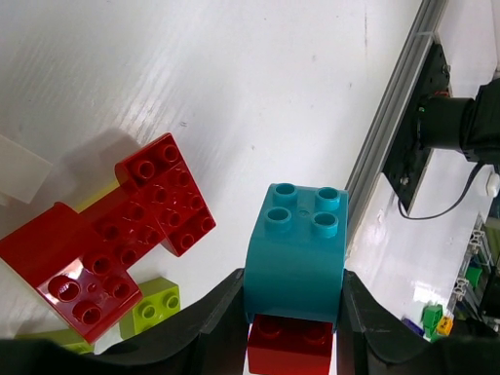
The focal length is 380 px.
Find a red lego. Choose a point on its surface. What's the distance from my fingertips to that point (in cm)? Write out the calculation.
Where the fingertips would meet: at (286, 280), depth ≈ 14.9 cm
Red lego: at (58, 253), depth ≈ 15.4 cm
Forward = object depth - fingertip depth = 15.4 - 14.9 = 0.5 cm
Right of the fingertips ≈ -9.3 cm
Down from the fingertips ≈ -1.0 cm
Straight-line distance = √(forward² + right² + down²) = √(0.5² + (-9.3)² + (-1.0)²) = 9.4 cm
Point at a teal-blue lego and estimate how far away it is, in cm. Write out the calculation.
Location: (296, 248)
Opposite edges: (249, 250), (344, 260)
Size in the image = √((344 - 249)² + (260 - 250)²) = 96 px
Physical size ≈ 3.1 cm
Distance from the camera = focal length × physical size / size in the image = 380 × 3.1 / 96 = 12.3 cm
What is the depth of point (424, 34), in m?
0.467
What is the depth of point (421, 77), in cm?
46.6
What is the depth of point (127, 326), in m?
0.224
